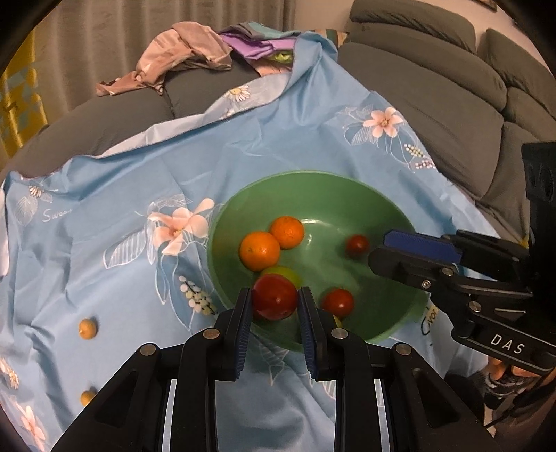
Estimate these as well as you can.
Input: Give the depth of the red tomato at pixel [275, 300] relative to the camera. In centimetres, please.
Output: 11.0 centimetres.
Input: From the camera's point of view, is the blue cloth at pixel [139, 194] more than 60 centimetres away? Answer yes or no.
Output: No.
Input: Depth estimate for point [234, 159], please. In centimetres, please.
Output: 37.1 centimetres.
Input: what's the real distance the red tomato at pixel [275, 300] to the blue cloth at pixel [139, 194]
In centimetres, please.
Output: 35.7 centimetres.
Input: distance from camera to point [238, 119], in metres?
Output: 0.471 metres.
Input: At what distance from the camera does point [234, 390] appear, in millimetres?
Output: 159 millimetres.
